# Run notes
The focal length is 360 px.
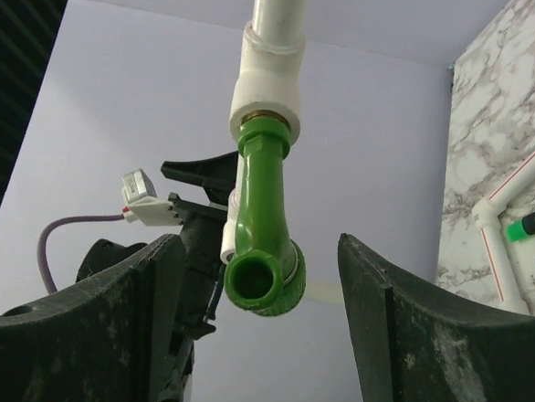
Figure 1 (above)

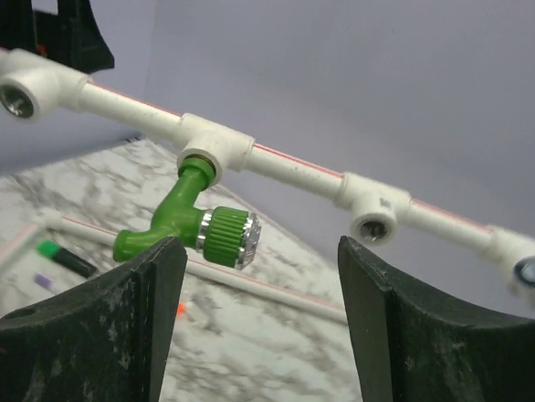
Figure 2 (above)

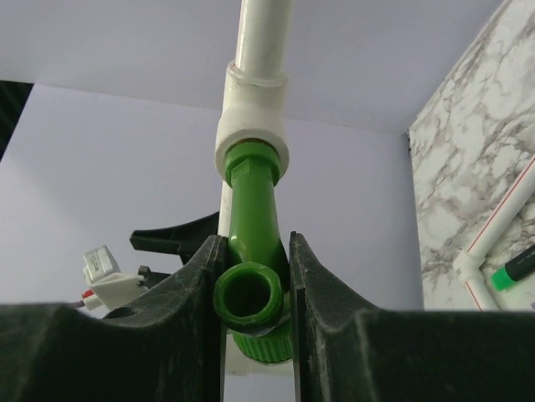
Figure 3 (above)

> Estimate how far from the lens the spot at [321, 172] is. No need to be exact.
~0.86 meters.
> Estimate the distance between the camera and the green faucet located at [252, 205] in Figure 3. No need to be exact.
~0.14 meters.
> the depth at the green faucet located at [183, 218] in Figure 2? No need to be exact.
~0.23 meters.
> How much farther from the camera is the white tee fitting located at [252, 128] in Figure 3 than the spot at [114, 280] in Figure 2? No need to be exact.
0.07 meters.
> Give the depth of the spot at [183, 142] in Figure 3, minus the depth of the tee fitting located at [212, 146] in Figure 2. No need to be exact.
0.56 meters.
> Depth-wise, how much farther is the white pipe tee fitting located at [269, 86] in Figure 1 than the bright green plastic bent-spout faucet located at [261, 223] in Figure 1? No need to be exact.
~0.03 meters.
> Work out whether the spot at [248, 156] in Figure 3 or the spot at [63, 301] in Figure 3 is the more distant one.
The spot at [63, 301] in Figure 3.
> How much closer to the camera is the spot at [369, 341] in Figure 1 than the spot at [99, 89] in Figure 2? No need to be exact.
0.20 meters.
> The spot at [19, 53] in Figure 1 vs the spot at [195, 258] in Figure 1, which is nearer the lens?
The spot at [195, 258] in Figure 1.
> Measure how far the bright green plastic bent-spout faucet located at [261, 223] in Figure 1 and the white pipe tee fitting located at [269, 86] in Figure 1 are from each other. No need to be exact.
~0.07 meters.
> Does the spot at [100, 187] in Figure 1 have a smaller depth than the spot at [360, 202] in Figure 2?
No.
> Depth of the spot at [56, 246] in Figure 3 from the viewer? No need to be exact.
~0.71 meters.
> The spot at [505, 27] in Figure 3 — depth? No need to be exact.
~0.56 meters.
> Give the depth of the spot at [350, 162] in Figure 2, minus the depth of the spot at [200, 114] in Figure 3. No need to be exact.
-0.14 meters.
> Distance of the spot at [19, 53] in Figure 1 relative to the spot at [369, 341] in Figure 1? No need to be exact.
~2.97 meters.
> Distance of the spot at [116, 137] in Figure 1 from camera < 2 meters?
Yes.
